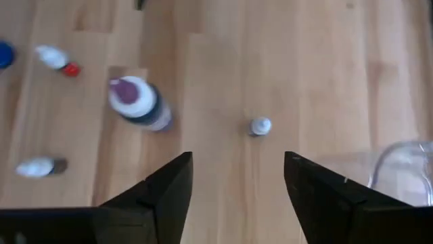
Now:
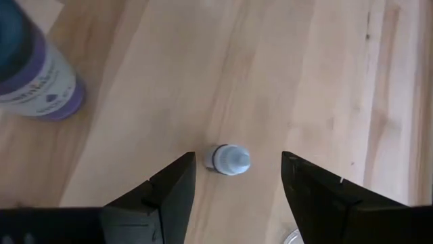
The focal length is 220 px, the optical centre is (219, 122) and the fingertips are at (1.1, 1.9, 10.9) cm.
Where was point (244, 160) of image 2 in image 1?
[267, 124]
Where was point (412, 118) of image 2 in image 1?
[409, 56]
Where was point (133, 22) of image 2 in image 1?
[185, 61]
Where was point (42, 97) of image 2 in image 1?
[162, 120]
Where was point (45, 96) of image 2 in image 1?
[163, 120]
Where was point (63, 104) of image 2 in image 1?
[168, 121]
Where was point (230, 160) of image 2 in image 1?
[260, 125]
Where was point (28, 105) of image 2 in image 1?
[155, 126]
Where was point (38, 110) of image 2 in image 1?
[159, 127]
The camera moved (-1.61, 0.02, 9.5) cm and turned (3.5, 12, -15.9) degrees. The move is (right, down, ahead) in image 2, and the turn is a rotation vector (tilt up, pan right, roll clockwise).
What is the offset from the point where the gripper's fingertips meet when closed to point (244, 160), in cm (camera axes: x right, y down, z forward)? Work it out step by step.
Match in image 1: (267, 124)
Lens distortion: small
Corrected for the turn = (267, 124) rotated by (-3.5, -12, 15.9) degrees = (217, 144)
Parallax in x = 217 - 244 = -27 px
Pixels from centre = 217 - 219 = -2 px
Depth = (focal length · move right - pixels from centre · move ahead) / parallax = (220 · (-1.61) - (-2) · 9.5) / (-27) = (-354.2 - (-19)) / (-27) = -335.2 / (-27) = 12.4 cm
Right of the camera = (x - centre x) · depth / focal length = (244 - 219) · 12.4 / 220 = 1.4 cm
Down from the camera = (y - centre y) · depth / focal length = (160 - 122) · 12.4 / 220 = 2.1 cm
Offset = (right, down, depth) - fingertips = (1.4, 2.1, 12.4) - (1.1, 1.9, 10.9) = (0.3, 0.2, 1.5) cm
If I closed now, would that point be between the fingertips? maybe
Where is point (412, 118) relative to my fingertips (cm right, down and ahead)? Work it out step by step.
Match in image 1: (409, 56)
Lens distortion: small
Corrected for the turn = (409, 56) rotated by (-3.5, -12, 15.9) degrees = (346, 119)
Parallax in x = 346 - 412 = -66 px
Pixels from centre = 346 - 219 = 127 px
Depth = (focal length · move right - pixels from centre · move ahead) / parallax = (220 · (-1.61) - 127 · 9.5) / (-66) = (-354.2 - 1206.5) / (-66) = -1560.7 / (-66) = 23.6 cm
Right of the camera ≈ 21.0 cm
Down from the camera ≈ -0.5 cm
Offset = (right, down, depth) - fingertips = (21.0, -0.5, 23.6) - (1.1, 1.9, 10.9) = (19.9, -2.4, 12.7) cm
If I closed now, would that point be between the fingertips? no
